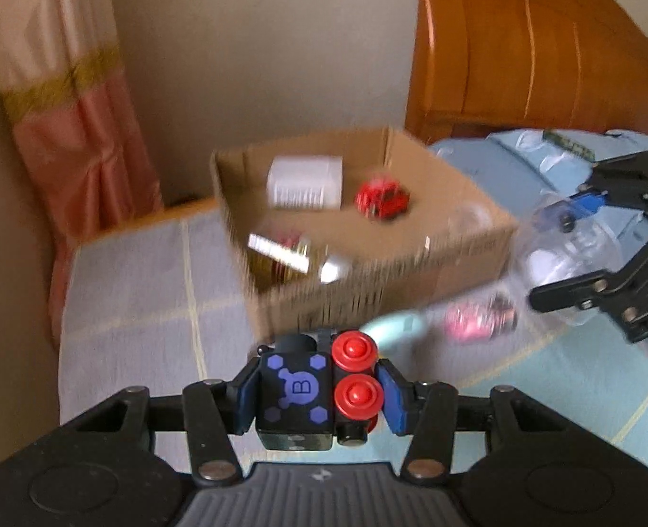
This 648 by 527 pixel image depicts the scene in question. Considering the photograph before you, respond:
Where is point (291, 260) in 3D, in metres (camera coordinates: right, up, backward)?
(-0.026, 0.003, -0.285)

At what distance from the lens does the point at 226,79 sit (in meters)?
0.768

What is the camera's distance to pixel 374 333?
0.243 m

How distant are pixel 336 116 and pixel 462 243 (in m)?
0.777

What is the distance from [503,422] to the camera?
73mm

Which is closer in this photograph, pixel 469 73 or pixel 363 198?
pixel 363 198

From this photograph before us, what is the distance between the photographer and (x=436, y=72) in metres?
0.724

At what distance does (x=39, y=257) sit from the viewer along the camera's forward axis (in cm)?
50.7

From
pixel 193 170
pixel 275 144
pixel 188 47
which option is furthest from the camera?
pixel 193 170

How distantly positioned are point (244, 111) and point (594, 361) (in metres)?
0.890

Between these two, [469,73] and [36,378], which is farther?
[469,73]

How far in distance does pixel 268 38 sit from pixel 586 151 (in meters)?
0.854

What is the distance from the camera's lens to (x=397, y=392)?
0.354 feet

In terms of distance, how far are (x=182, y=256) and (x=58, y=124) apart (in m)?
0.357

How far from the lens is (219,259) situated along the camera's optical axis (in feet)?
1.166

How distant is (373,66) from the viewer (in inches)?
33.79

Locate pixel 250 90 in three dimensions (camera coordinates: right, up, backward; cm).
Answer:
(-18.4, 43.9, -80.8)

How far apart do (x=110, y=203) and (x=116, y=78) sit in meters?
0.244

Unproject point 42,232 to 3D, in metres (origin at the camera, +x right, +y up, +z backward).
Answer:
(-0.548, 0.068, -0.527)

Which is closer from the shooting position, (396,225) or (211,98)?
(396,225)

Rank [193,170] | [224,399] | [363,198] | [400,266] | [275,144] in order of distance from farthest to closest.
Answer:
[193,170] → [275,144] → [363,198] → [400,266] → [224,399]

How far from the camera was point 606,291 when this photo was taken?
0.136 m

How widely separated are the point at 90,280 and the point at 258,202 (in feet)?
0.708
